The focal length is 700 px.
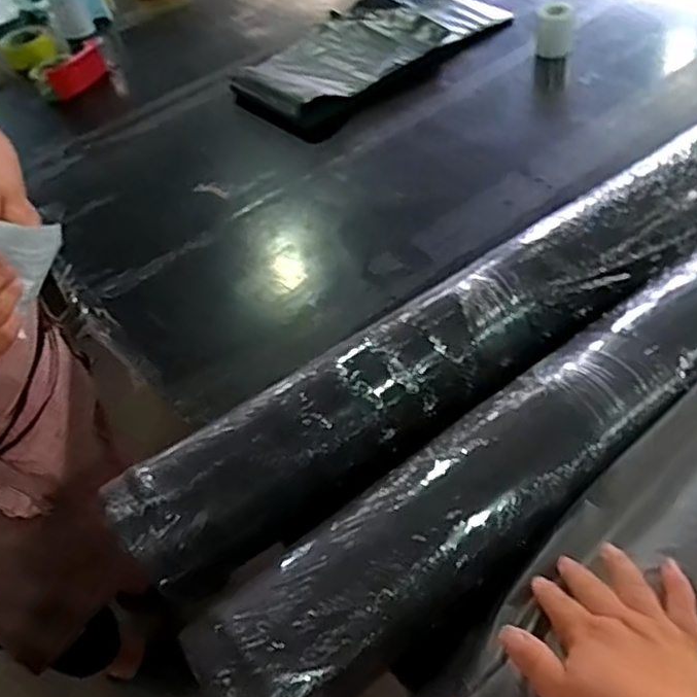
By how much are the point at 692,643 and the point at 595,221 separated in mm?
465

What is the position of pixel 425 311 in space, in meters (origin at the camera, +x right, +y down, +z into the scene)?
(0.077, -0.037, 0.700)

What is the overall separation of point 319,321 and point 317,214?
22.4 centimetres

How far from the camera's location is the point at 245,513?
625mm

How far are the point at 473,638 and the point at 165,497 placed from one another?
28.0cm

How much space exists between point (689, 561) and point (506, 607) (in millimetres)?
140

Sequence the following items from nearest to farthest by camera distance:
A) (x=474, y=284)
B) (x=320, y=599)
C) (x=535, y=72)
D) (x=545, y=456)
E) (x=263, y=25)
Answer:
1. (x=320, y=599)
2. (x=545, y=456)
3. (x=474, y=284)
4. (x=535, y=72)
5. (x=263, y=25)

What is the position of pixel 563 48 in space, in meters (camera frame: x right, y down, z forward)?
(0.391, -0.542, 1.292)

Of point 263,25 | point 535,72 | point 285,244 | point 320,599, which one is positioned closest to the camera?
point 320,599

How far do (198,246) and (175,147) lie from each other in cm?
26.4

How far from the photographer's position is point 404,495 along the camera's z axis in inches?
22.47

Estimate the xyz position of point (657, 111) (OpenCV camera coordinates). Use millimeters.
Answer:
(516, -394, 1175)

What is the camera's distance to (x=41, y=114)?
144.6cm

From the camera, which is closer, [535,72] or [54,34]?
[535,72]

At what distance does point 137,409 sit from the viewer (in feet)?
5.440

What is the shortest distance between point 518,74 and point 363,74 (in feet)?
0.916

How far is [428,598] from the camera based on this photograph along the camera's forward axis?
54.4 cm

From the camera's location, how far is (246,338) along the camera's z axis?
2.991 ft

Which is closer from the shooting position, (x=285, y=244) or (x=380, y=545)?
(x=380, y=545)

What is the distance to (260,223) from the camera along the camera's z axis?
1.075m

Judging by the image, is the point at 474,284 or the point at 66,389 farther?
the point at 66,389

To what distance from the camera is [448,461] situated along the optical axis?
59.3 cm

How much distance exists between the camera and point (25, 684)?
1.374 m
